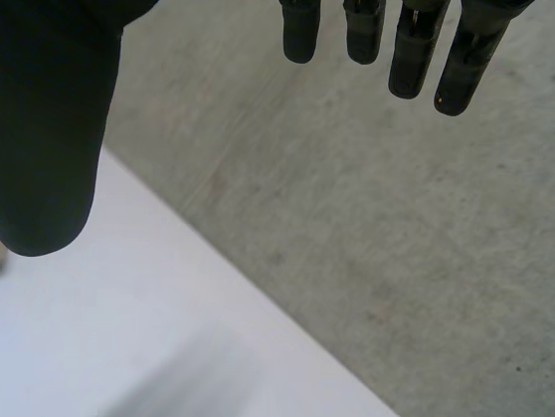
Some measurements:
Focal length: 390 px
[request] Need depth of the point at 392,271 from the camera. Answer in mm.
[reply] 682mm.
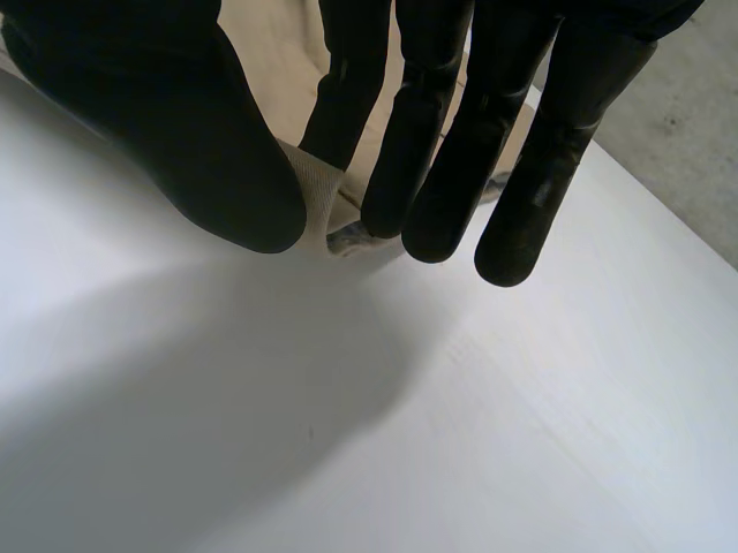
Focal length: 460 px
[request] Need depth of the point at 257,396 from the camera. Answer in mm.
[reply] 145mm.
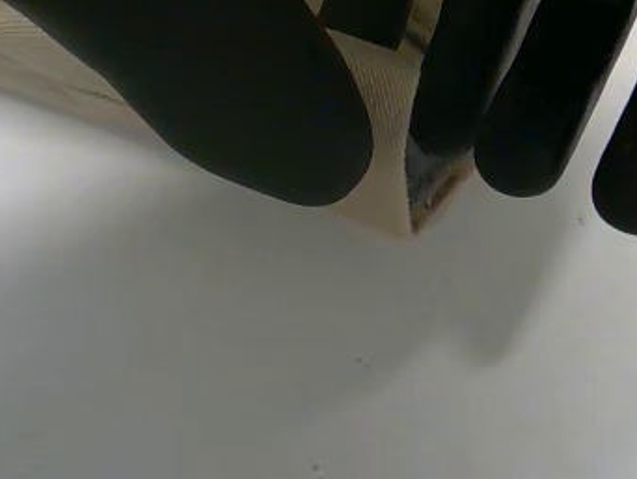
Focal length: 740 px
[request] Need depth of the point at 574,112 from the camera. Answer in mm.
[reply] 119mm.
